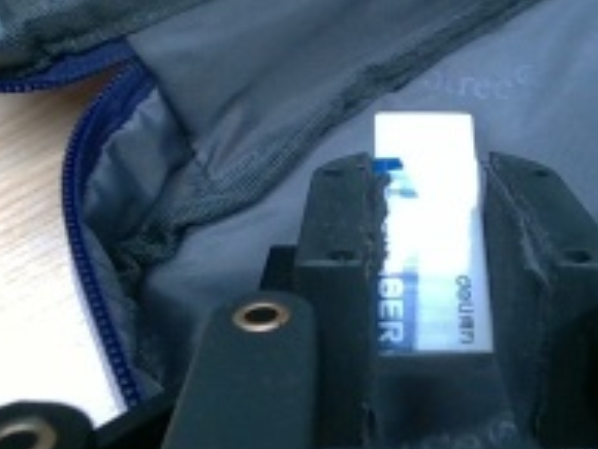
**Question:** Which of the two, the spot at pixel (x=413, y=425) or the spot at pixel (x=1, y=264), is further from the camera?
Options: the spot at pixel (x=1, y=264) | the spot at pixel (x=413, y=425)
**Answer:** the spot at pixel (x=1, y=264)

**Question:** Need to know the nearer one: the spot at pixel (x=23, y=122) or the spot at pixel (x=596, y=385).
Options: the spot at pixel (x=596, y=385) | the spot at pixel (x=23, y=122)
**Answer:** the spot at pixel (x=596, y=385)

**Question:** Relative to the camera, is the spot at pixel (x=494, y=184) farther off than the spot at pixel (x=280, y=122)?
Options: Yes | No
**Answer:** No

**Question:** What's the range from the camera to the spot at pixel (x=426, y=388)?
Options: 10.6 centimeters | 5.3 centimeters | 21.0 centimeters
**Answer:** 10.6 centimeters

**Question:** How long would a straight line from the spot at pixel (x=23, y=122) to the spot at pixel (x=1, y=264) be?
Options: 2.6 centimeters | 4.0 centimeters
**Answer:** 4.0 centimeters

